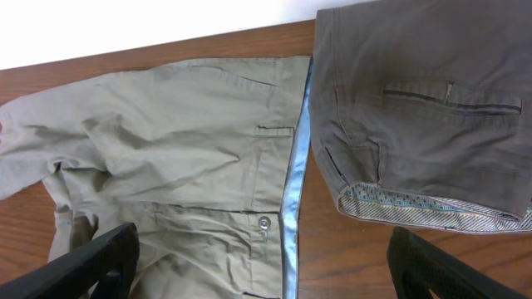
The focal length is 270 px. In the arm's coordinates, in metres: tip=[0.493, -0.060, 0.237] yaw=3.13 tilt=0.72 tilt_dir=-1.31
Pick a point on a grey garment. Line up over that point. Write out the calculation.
Grey garment: at (415, 108)
Going straight down, the gripper lands at: (311, 227)
Error right in the image ~ 0.114 m
Error up in the image ~ 0.120 m
Image right, in the arm's axes = (cos(yaw), sin(yaw)) = (cos(3.13), sin(3.13)) = (-1.000, 0.012)
Image up, in the arm's axes = (-sin(yaw), cos(yaw)) = (-0.012, -1.000)
Move = error right * image right + error up * image up = 0.114 * (-1.000, 0.012) + 0.120 * (-0.012, -1.000) = (-0.115, -0.119) m
Target = tip + move = (0.493, -0.060) + (-0.115, -0.119) = (0.378, -0.179) m
Distance to move = sqrt((-0.115)**2 + (-0.119)**2) = 0.165 m
Already lined up (within 0.02 m)? 0.165 >= 0.02, so no
